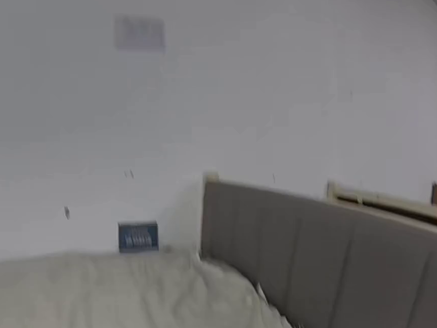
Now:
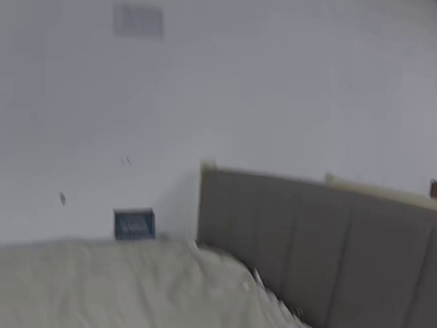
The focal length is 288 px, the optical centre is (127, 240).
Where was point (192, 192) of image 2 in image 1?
[195, 204]
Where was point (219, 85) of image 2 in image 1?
[220, 97]
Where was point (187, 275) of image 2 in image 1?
[191, 289]
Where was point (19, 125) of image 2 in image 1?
[23, 140]
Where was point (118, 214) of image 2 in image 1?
[122, 227]
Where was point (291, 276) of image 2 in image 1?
[293, 290]
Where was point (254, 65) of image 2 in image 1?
[255, 76]
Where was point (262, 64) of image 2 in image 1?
[262, 75]
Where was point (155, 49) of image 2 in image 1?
[156, 62]
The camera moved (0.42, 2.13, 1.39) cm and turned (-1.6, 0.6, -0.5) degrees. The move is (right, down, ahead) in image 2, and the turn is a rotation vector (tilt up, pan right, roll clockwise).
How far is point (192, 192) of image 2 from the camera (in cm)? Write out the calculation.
Match in image 1: (195, 204)
Lens distortion: small
Without the rotation = (195, 204) rotated by (1.6, -0.6, 0.5) degrees = (192, 196)
Disparity in y = 196 - 192 = 4 px, too small to triangulate
Depth by eye: about 127.7 cm
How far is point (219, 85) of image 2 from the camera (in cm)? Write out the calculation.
Match in image 1: (220, 97)
Lens distortion: too large to triangulate
Depth by eye: about 116.1 cm
